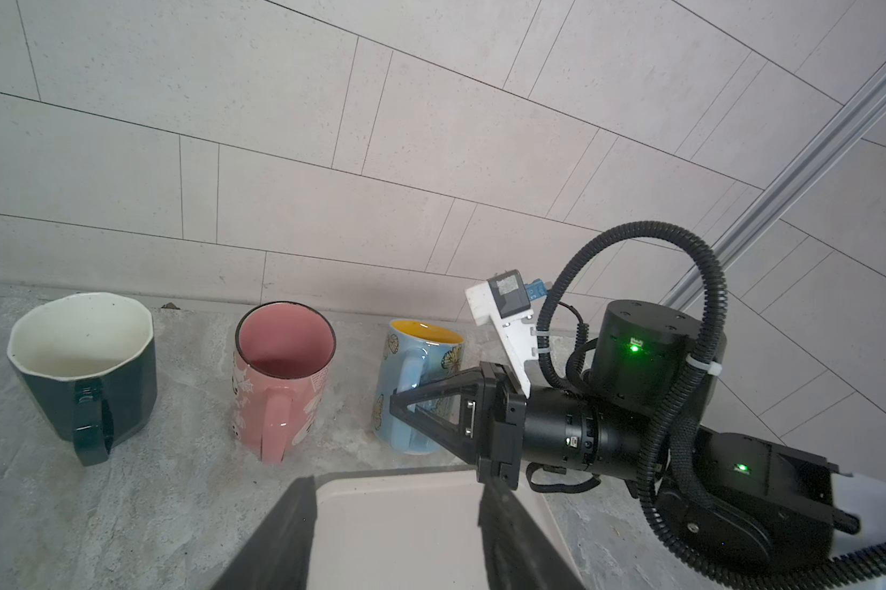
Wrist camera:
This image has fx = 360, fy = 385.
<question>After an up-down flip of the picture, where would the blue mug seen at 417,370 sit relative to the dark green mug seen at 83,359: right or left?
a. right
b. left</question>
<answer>a.</answer>
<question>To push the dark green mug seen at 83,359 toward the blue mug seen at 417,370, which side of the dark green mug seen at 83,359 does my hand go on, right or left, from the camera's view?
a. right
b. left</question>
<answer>b.</answer>
